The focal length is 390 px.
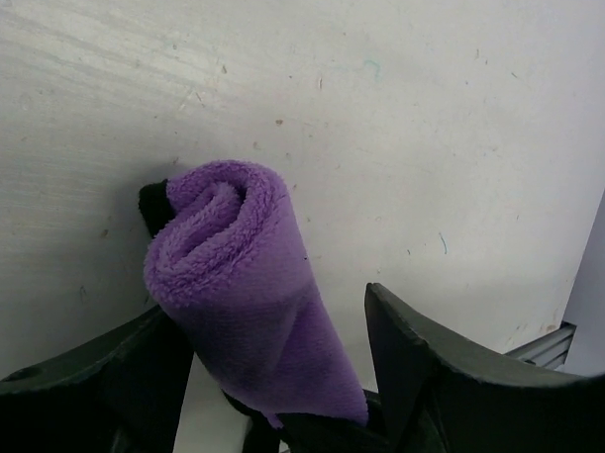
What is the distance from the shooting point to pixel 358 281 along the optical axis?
0.237m

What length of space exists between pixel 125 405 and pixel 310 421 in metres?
0.108

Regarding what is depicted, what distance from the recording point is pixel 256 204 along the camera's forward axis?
0.334 feet

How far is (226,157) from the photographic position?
159mm

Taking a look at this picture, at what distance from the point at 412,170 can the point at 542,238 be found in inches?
11.37

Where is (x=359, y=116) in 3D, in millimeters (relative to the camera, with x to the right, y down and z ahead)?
(30, -58, 201)

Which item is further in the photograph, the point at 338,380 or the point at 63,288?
the point at 338,380

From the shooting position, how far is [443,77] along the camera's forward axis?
23.9 cm

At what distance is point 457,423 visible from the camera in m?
0.066

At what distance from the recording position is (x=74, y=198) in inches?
5.00

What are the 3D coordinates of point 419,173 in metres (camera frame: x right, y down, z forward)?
(0.076, -0.034, 0.249)

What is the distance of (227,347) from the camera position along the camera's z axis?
0.113 meters

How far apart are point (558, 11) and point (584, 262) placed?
0.462 meters

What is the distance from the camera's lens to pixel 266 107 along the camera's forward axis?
0.165m

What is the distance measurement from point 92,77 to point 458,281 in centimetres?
30.1

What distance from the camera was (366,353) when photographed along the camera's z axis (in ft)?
0.866

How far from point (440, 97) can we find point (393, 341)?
187 millimetres

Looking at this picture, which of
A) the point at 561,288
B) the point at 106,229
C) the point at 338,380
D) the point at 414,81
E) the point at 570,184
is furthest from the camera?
the point at 561,288

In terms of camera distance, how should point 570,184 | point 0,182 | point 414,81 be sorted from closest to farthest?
point 0,182 → point 414,81 → point 570,184

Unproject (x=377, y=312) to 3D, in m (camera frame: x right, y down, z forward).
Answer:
(0.025, 0.028, 0.128)

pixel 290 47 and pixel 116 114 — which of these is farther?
pixel 290 47

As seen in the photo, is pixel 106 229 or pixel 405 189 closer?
pixel 106 229
